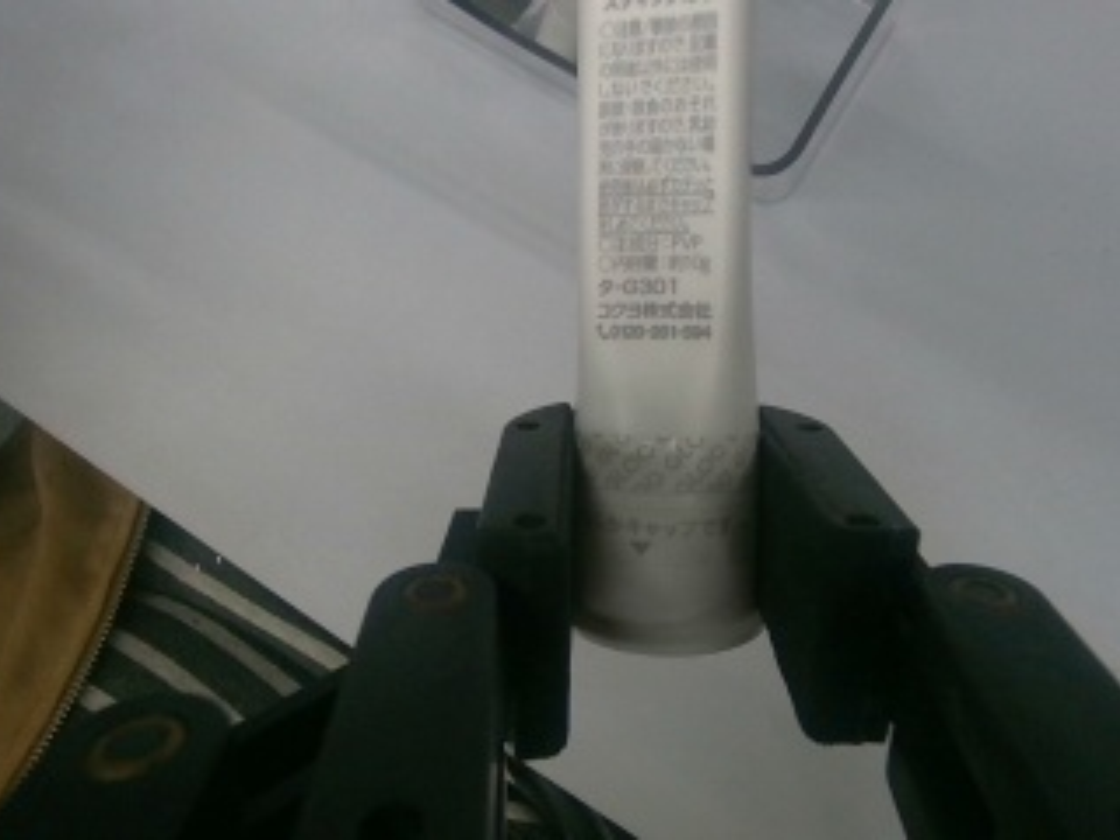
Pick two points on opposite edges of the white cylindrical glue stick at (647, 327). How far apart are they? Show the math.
Actual size: about 1.9 cm
Edge pixels: (582, 327), (750, 327)
Apparent size = 750 - 582 = 168 px
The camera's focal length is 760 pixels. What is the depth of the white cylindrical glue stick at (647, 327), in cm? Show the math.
Depth = focal length * actual size / apparent size = 760 * 1.9 / 168 = 8.6 cm
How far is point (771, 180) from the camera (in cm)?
21.2
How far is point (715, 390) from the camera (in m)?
0.09
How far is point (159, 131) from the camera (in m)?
0.26
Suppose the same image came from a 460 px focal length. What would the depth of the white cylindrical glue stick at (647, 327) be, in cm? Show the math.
Depth = focal length * actual size / apparent size = 460 * 1.9 / 168 = 5.2 cm
